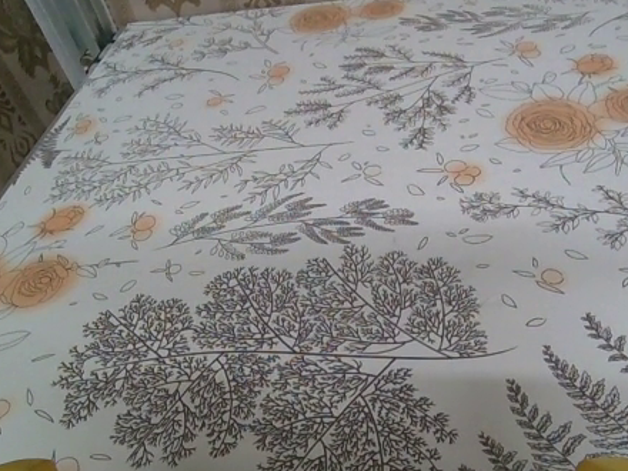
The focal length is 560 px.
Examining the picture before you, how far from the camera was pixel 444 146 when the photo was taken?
261mm

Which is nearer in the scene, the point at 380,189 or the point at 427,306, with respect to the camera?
the point at 427,306

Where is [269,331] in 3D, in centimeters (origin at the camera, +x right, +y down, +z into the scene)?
(-1.6, 3.6, 20.3)

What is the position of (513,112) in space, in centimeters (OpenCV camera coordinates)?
(9.6, -5.9, 27.1)

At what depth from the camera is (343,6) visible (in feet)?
1.253

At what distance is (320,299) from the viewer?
210 millimetres

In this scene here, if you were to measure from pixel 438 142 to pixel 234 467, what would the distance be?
172 mm

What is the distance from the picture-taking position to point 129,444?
0.180 meters

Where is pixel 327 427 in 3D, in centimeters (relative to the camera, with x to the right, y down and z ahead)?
(0.4, 6.1, 17.2)

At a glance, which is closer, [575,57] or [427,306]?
[427,306]

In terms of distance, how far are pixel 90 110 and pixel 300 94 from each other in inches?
5.19

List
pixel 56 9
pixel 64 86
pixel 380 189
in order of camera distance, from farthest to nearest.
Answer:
pixel 64 86, pixel 56 9, pixel 380 189

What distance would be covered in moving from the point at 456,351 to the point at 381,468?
0.154ft

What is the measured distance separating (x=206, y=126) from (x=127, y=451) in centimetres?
18.5

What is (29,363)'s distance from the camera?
213mm

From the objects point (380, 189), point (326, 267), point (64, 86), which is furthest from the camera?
point (64, 86)

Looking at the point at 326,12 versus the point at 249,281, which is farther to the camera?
the point at 326,12

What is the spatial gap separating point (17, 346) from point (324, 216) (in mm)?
135

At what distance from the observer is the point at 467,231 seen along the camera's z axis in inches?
8.68

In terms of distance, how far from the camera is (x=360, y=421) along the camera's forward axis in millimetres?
172

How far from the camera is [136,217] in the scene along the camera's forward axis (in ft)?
0.869

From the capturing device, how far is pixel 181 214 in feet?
0.852

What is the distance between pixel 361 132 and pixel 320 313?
112 mm
